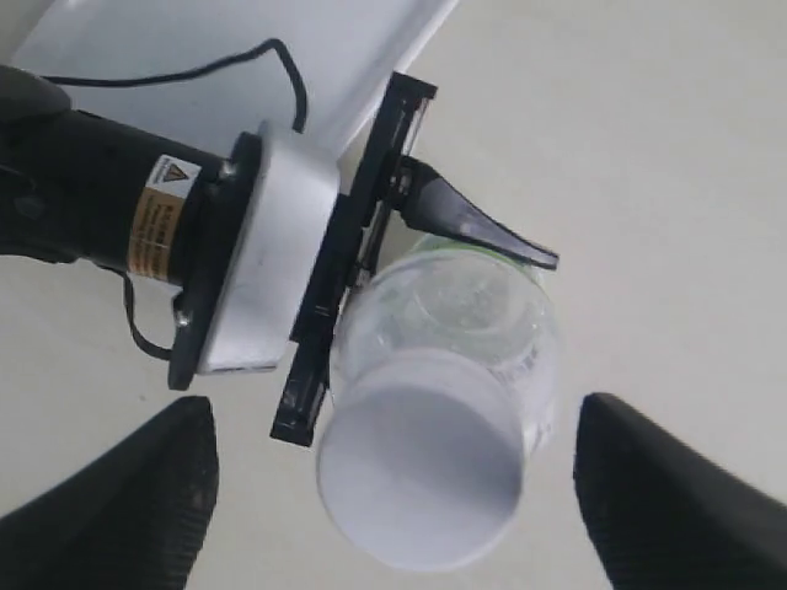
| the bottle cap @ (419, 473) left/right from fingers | 0.4 centimeters right. |
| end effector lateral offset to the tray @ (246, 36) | 8.5 centimeters left. |
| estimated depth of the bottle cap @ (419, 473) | 11.2 centimeters. |
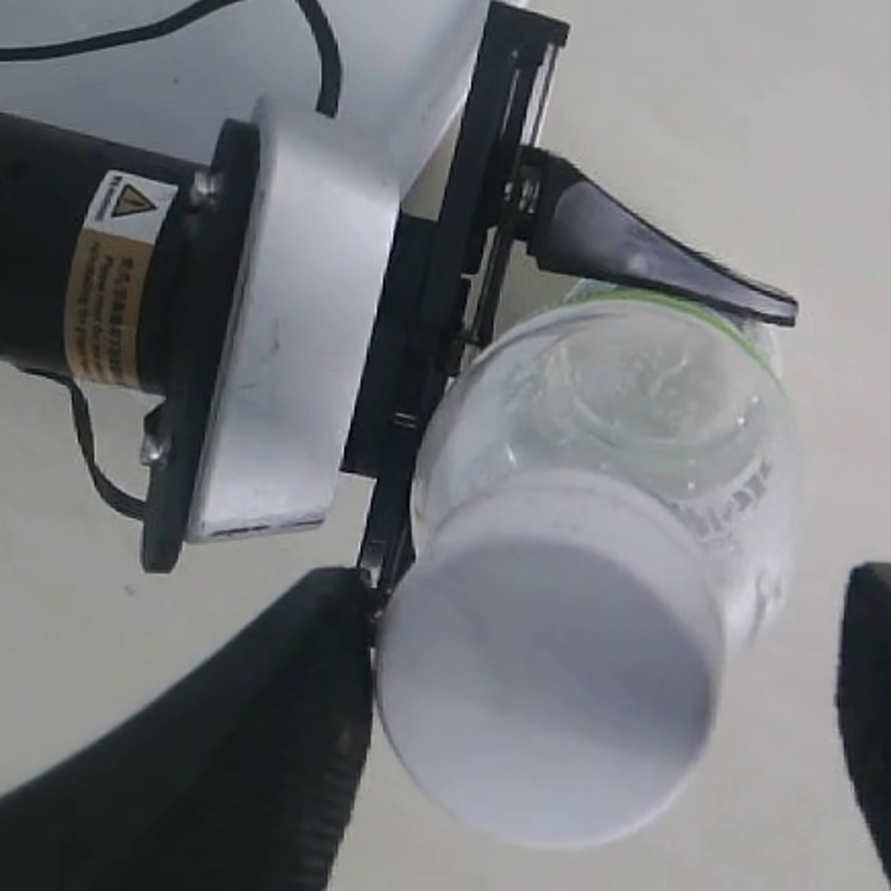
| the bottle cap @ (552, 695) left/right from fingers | 0.7 centimeters left. |
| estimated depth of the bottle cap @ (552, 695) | 11.1 centimeters. |
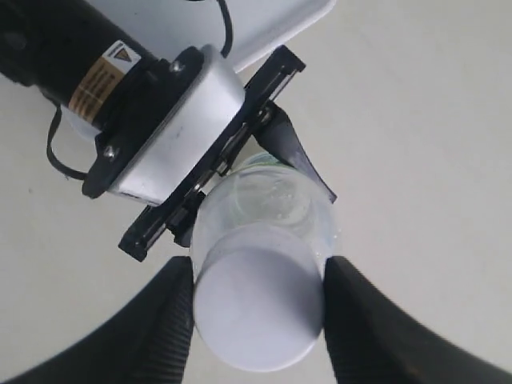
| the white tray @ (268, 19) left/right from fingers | 1.3 centimeters right. |
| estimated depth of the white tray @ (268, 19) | 34.7 centimeters. |
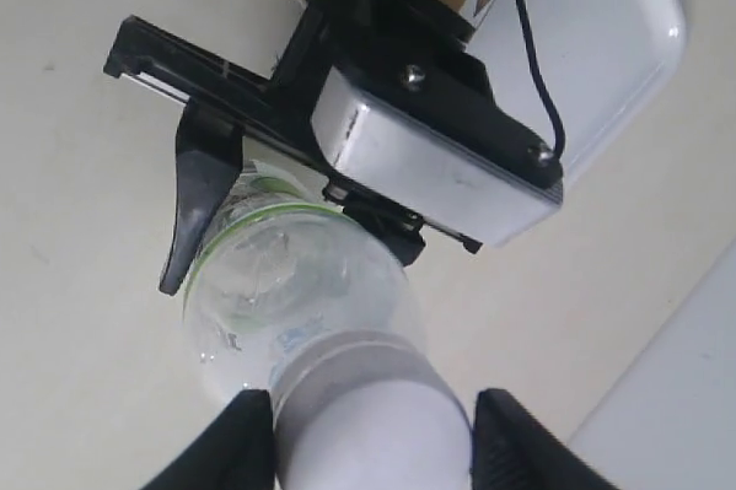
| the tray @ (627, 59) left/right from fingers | 17.7 centimeters right. |
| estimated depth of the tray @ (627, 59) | 41.2 centimeters. |
